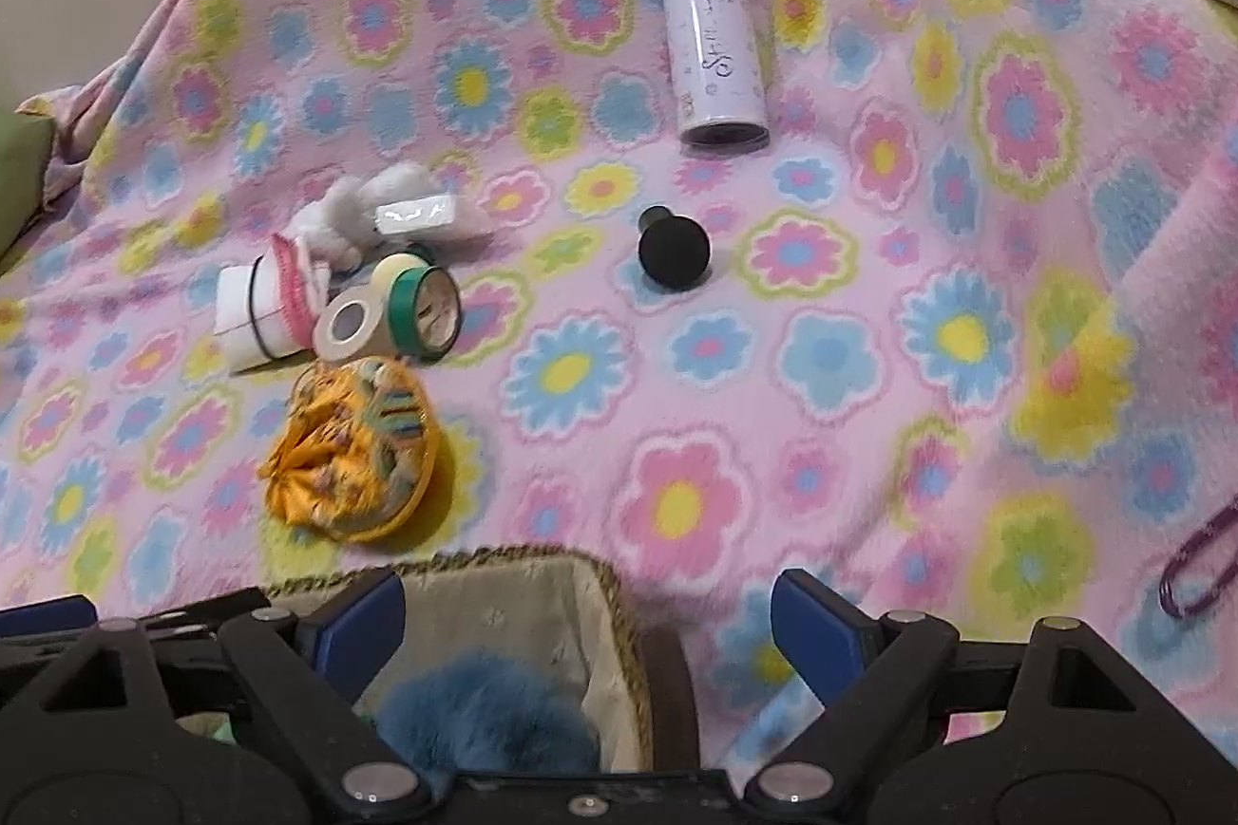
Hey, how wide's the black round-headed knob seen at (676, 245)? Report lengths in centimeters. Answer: 3.8 cm
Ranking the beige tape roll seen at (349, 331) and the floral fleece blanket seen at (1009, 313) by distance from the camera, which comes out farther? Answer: the beige tape roll
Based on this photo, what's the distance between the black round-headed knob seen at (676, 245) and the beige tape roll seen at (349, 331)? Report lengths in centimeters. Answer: 18.9 cm
